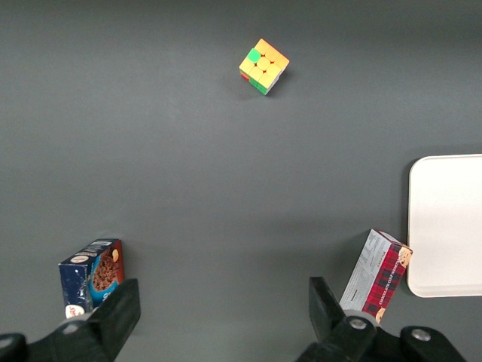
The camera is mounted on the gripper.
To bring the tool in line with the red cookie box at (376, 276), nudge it right.
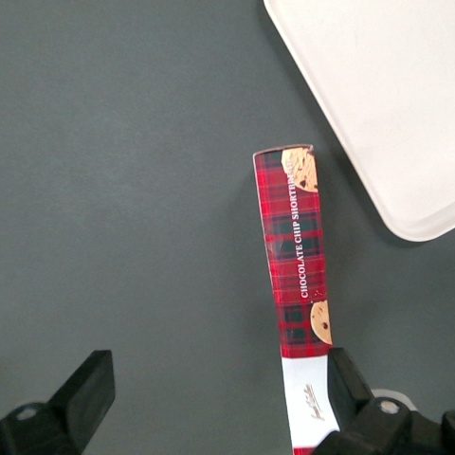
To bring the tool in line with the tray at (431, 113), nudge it right.
